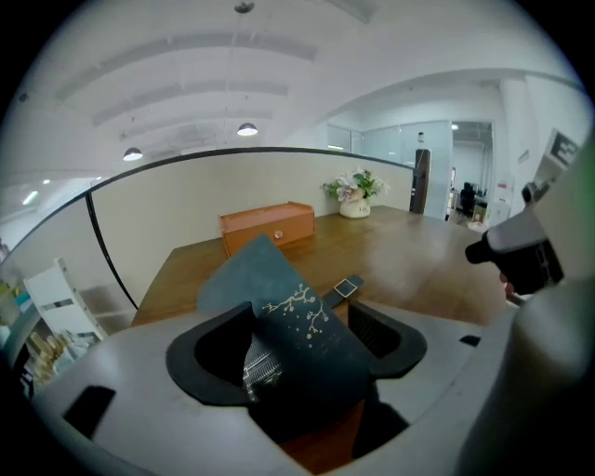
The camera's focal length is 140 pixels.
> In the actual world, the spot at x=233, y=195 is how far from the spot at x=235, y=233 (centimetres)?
18.8 cm
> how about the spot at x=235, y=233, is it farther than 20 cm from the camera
Yes
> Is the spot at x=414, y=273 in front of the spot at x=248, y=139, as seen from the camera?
Yes
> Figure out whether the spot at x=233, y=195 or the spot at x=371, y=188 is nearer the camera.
The spot at x=233, y=195
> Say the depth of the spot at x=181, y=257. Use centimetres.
30.8 cm
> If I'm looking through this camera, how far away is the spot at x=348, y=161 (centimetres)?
56.7 cm
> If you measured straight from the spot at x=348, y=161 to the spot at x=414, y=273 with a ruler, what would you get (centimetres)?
54.2 cm
